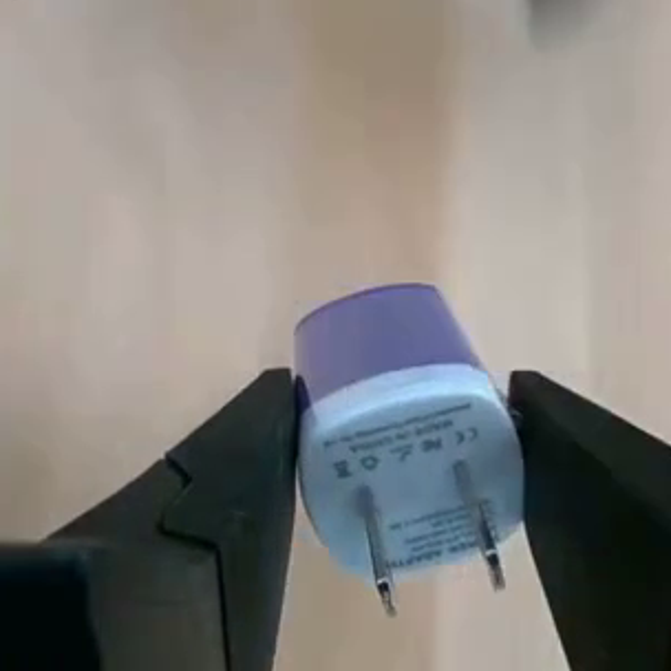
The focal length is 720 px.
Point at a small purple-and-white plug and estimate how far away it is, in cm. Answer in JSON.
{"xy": [385, 429], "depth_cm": 8.8}
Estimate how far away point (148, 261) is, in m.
0.17
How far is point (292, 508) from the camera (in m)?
0.09
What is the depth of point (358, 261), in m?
0.19
